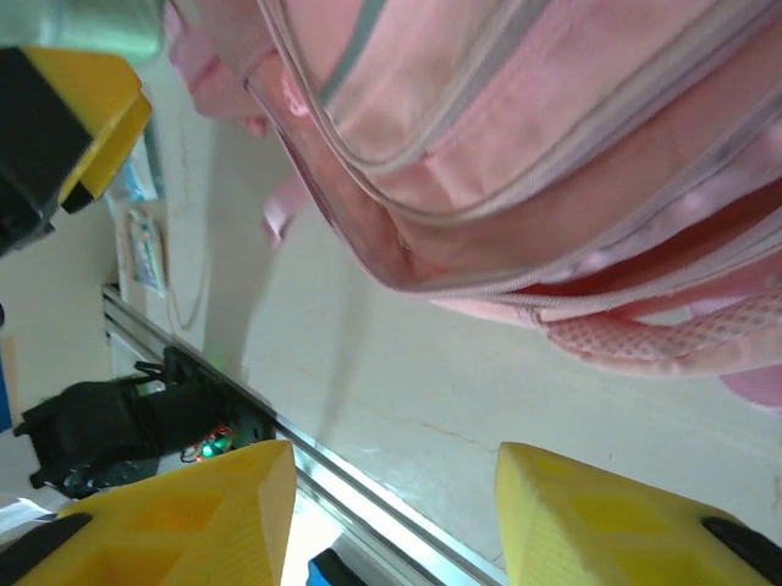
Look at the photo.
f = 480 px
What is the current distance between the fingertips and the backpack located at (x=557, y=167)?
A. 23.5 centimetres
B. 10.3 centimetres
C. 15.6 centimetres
B

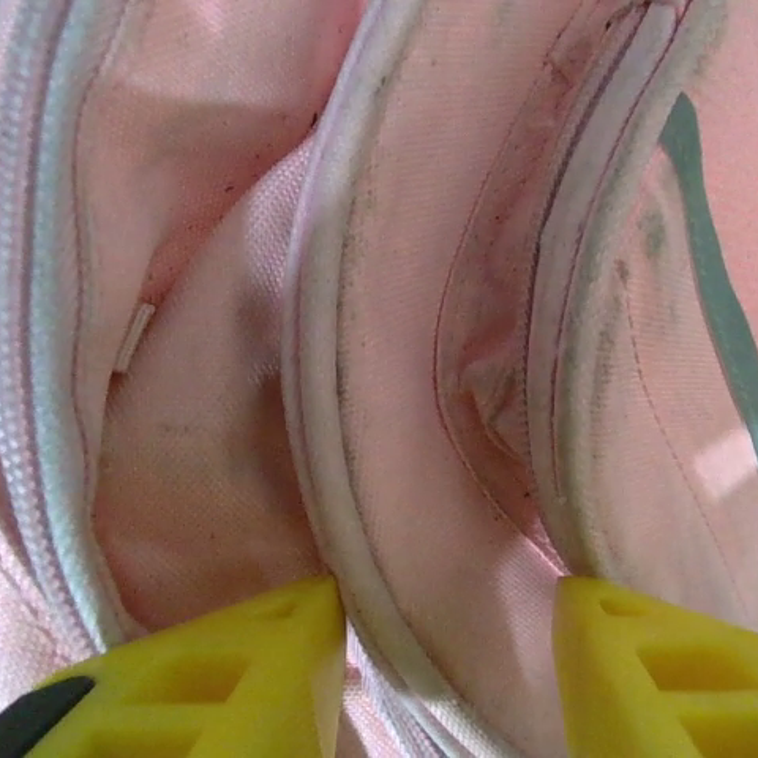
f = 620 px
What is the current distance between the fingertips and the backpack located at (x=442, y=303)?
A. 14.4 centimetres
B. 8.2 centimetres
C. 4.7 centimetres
C

